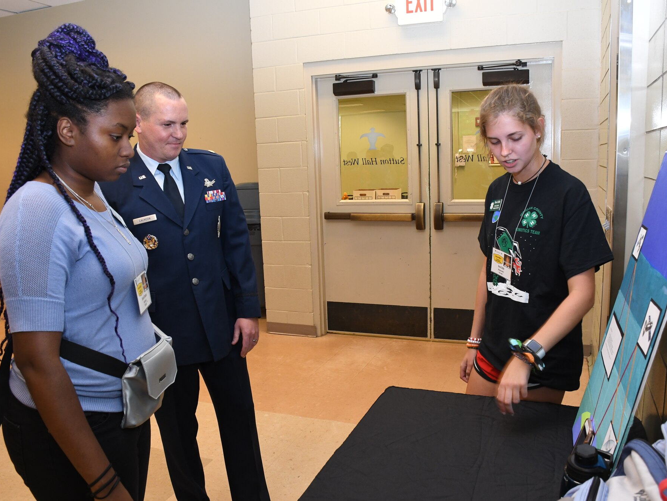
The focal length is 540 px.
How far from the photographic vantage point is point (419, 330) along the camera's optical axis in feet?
13.8

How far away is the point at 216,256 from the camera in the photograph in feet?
6.22

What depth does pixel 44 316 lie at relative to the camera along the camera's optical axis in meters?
1.07

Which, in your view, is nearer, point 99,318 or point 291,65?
point 99,318

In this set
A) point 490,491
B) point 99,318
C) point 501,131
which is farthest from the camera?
point 501,131

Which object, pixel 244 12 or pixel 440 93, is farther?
pixel 244 12

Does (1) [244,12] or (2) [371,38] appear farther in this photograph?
(1) [244,12]

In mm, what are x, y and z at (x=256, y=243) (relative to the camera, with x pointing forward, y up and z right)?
(4896, 64, -696)

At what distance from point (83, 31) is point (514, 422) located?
4.49 feet

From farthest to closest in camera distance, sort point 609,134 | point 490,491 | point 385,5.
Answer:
point 385,5 > point 609,134 > point 490,491

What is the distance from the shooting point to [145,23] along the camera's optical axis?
17.1ft

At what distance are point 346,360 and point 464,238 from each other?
1.25 meters

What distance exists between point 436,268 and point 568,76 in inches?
62.1

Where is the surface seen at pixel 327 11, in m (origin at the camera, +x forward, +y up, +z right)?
(3.95, 1.75, -0.04)

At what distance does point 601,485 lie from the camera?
2.31 ft

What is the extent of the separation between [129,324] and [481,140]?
1.11 m

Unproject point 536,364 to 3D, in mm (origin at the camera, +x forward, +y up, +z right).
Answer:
(1284, -271, 483)

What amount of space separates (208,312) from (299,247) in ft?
8.20

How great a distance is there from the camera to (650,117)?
4.83 feet

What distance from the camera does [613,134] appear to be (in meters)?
1.92

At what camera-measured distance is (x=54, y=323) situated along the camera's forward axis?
3.57 feet

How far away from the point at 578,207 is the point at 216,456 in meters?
2.02

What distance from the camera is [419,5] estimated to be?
367 centimetres
